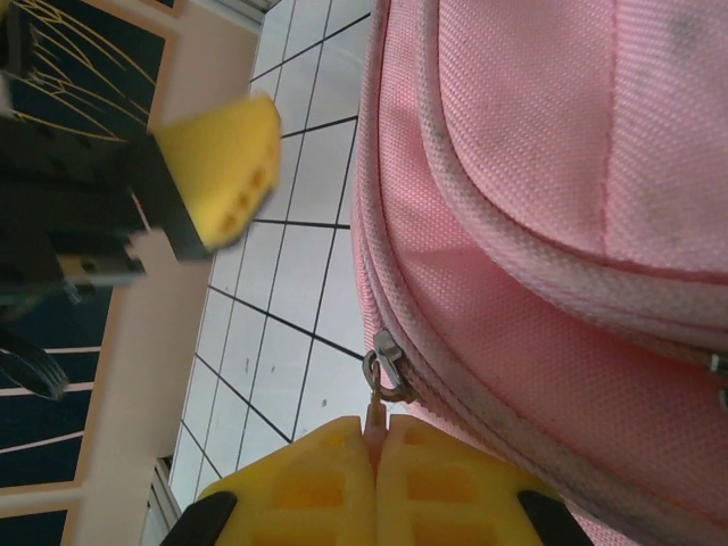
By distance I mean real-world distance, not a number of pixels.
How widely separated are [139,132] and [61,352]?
0.33 m

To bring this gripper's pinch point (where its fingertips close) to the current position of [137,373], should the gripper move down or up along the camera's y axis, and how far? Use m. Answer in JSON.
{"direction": "down", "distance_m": 0.110}

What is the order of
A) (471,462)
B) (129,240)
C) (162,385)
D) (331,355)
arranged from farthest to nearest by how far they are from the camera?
(162,385)
(331,355)
(129,240)
(471,462)

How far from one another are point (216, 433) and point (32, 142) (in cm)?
45.3

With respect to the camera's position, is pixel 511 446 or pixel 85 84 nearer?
pixel 511 446

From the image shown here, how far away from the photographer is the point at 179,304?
68.5cm

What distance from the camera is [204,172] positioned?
18.5 cm

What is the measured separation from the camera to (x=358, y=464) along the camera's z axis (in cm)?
7.0

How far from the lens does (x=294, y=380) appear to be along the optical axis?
1.373ft

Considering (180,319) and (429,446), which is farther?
(180,319)

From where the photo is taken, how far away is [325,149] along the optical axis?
1.439 feet

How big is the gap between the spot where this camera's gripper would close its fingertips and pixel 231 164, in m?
0.13

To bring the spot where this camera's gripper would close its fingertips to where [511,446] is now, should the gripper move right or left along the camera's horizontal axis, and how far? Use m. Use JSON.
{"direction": "right", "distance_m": 0.025}

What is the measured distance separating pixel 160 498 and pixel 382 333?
0.72 meters

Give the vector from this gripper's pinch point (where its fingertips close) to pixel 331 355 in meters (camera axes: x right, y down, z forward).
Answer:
(-0.029, 0.031, 0.285)

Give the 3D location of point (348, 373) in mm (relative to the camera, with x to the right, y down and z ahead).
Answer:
(-12, 76, 355)

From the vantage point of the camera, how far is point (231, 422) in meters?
0.51

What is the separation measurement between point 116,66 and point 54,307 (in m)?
0.34

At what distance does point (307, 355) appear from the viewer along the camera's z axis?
1.336 ft

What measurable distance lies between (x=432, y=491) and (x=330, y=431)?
2.2cm

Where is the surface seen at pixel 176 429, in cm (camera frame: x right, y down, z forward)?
(-30.0, 24.4, 71.9)

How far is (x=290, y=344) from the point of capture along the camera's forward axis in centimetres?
43.5

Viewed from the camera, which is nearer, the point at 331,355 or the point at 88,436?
the point at 331,355

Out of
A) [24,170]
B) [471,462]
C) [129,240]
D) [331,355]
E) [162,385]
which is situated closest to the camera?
[471,462]

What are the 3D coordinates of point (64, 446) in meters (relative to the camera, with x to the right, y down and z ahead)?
(-0.430, 0.242, 0.639)

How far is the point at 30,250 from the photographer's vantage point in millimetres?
144

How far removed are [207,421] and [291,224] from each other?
289 mm
